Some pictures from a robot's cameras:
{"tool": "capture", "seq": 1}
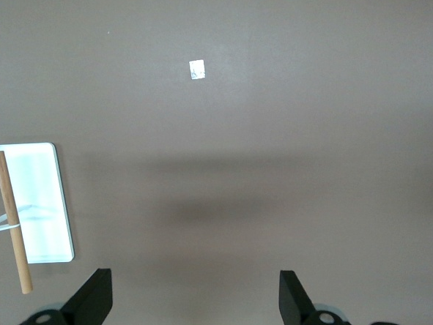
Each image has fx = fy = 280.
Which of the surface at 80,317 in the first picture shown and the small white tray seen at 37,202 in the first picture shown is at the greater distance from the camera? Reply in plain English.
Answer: the small white tray seen at 37,202 in the first picture shown
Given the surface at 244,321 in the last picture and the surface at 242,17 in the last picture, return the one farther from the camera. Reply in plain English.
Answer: the surface at 244,321 in the last picture
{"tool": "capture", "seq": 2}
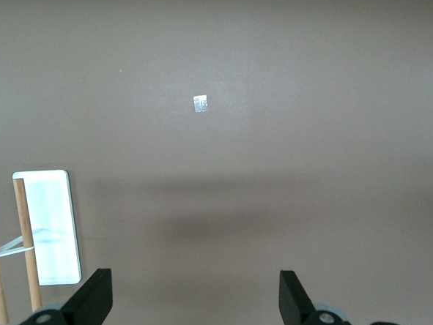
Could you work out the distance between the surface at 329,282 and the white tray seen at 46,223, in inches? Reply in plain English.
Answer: About 23.6 inches.
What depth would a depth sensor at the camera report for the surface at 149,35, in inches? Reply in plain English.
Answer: It's 21.0 inches away.
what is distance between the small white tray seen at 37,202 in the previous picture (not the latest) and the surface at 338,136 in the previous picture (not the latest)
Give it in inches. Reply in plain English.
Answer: I get 23.0 inches.
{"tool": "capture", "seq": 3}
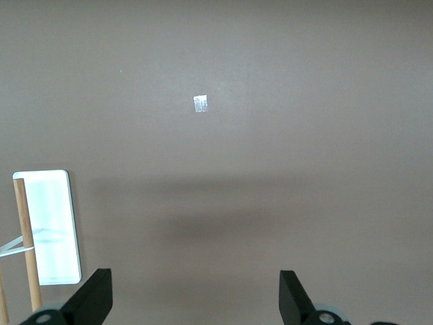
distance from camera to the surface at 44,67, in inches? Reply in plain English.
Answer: Roughly 21.3 inches from the viewpoint.
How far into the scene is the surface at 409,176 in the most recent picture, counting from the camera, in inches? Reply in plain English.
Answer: I'd say 22.4 inches.
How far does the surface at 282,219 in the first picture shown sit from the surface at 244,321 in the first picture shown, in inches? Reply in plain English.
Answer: About 9.7 inches apart.
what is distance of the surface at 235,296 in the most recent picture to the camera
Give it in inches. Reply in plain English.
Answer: Estimated at 23.6 inches.
